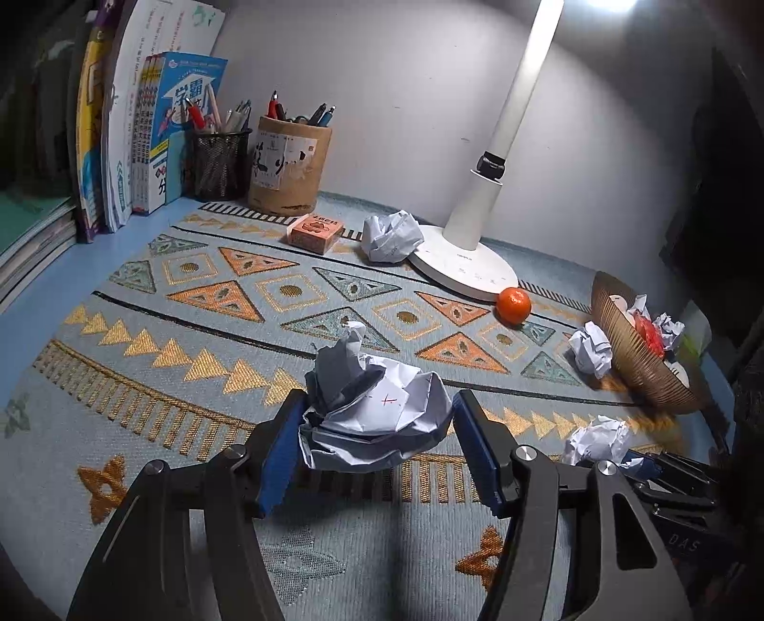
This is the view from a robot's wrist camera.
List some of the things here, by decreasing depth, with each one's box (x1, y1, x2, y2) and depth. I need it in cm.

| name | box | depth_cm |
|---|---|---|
| white desk lamp | [410, 0, 636, 301] | 33.5 |
| black mesh pen holder | [193, 129, 252, 201] | 31.5 |
| brown cardboard pen holder | [249, 117, 332, 215] | 29.1 |
| small orange box | [287, 214, 344, 254] | 27.7 |
| small orange fruit | [496, 287, 531, 325] | 27.3 |
| pen | [185, 97, 205, 130] | 25.8 |

